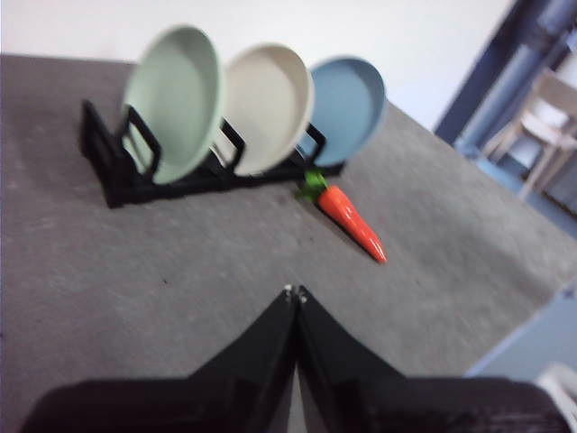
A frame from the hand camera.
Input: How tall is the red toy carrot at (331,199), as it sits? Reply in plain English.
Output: The red toy carrot at (331,199) rises 3.6 cm from the table.
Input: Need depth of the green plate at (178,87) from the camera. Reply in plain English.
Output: The green plate at (178,87) is at a depth of 54.5 cm.
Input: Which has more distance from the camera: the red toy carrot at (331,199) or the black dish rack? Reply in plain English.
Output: Ranking the black dish rack and the red toy carrot at (331,199) by depth, the farther comes out as the red toy carrot.
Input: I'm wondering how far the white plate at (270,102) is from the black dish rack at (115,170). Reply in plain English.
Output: The real-world distance between the black dish rack at (115,170) and the white plate at (270,102) is approximately 24.6 cm.
